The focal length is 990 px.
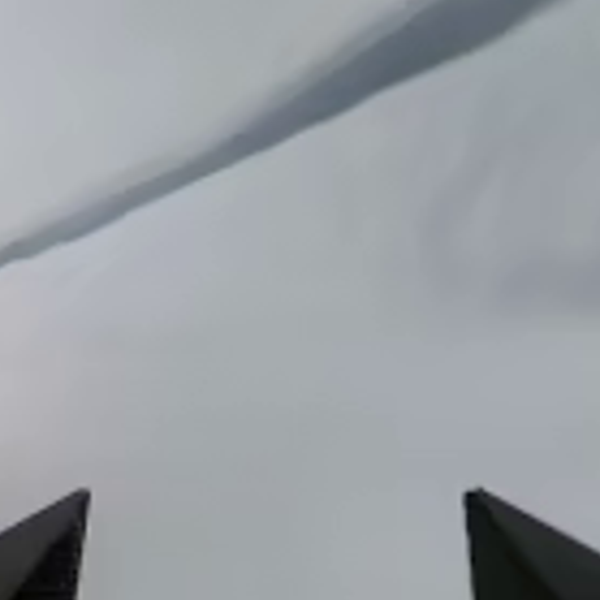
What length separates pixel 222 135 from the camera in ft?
0.993

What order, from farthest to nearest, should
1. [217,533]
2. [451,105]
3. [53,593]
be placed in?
[217,533], [451,105], [53,593]

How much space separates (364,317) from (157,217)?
89 millimetres

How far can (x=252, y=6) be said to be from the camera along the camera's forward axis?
0.933 ft

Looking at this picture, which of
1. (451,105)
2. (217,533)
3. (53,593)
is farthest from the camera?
(217,533)

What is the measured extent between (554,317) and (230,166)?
0.113m

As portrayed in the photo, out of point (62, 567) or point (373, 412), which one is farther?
point (373, 412)

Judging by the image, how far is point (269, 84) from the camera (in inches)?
11.24

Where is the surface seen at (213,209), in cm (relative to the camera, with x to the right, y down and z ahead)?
(-2.7, -2.9, 31.3)

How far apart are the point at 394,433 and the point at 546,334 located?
59mm

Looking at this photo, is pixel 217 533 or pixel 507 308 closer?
pixel 507 308

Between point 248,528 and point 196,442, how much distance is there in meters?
0.035

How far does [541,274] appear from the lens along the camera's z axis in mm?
242

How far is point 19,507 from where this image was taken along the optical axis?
435 mm

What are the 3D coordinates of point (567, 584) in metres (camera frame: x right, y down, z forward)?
(0.040, 0.043, 0.149)

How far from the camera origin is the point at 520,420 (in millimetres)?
255

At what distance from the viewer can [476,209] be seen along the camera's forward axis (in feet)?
0.819

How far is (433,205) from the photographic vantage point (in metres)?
0.258

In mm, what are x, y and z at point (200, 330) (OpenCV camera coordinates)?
(-33, 10, 331)

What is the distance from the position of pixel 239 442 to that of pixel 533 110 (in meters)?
0.153

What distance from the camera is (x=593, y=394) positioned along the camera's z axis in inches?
9.44

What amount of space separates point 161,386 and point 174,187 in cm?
7.3

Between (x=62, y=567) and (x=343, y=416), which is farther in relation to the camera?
(x=343, y=416)
